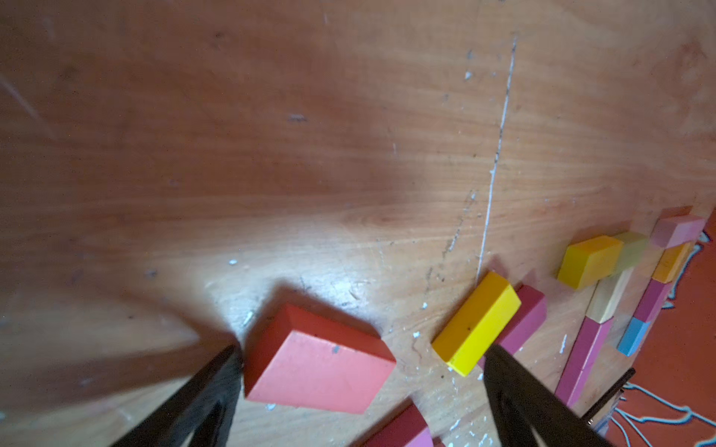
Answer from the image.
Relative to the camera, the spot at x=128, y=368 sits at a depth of 79 millimetres.
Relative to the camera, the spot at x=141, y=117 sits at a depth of 62 millimetres.
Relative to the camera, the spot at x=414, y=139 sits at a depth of 101 millimetres.
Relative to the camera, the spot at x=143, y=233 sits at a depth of 70 millimetres.
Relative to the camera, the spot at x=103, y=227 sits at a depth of 65 millimetres.
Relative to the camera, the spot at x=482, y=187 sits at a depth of 129 millimetres.
